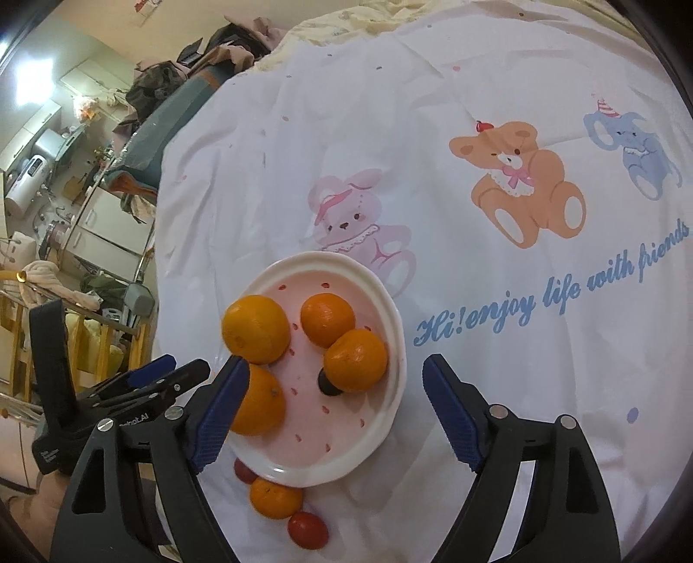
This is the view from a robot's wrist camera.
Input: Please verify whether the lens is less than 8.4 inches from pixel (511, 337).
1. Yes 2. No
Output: 1.
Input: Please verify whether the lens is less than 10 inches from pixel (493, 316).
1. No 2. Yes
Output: 2.
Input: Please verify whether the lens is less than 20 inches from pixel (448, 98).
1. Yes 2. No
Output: 1.
